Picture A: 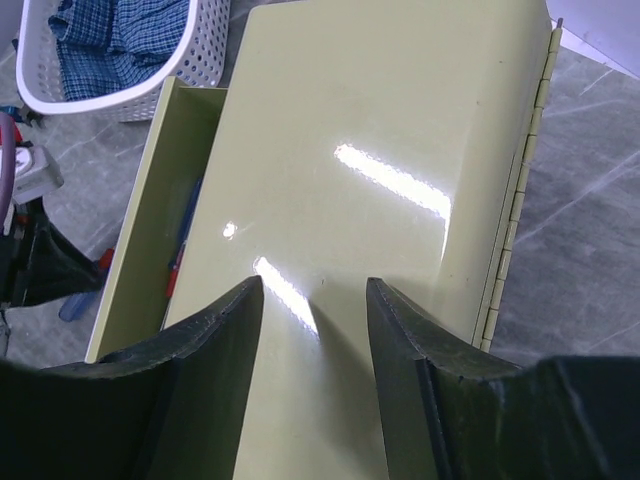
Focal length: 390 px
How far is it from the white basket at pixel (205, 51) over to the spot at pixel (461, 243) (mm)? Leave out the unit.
357
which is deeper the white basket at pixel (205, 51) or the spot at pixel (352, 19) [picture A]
white basket at pixel (205, 51)
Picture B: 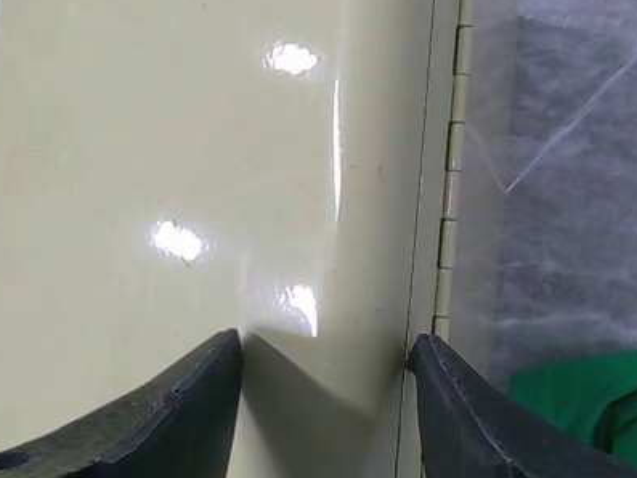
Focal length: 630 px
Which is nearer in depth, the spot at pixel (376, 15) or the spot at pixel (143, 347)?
spot at pixel (376, 15)
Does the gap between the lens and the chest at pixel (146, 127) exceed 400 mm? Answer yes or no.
No.
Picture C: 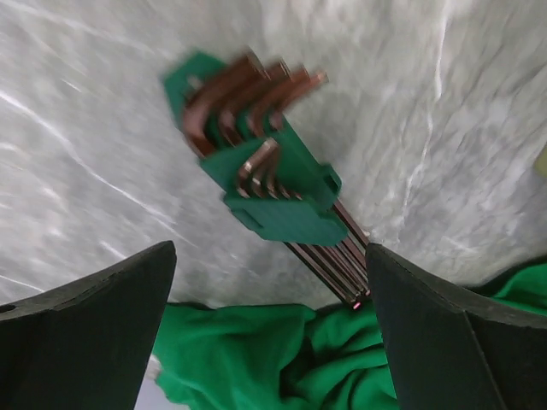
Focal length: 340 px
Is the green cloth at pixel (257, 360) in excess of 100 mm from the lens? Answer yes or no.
Yes.
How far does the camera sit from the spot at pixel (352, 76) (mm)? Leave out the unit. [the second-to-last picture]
144
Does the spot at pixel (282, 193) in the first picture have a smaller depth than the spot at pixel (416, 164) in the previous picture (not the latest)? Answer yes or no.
No.
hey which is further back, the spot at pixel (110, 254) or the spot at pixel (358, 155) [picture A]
spot at pixel (110, 254)
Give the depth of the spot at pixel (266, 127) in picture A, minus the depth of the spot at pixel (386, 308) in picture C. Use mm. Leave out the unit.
77
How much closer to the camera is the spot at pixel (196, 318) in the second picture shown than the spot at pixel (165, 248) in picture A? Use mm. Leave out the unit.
151
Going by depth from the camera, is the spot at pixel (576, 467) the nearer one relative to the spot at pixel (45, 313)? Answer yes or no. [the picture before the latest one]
Yes.
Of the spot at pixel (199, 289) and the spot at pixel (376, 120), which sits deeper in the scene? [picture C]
spot at pixel (199, 289)
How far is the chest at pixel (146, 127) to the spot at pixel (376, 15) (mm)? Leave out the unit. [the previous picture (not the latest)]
68
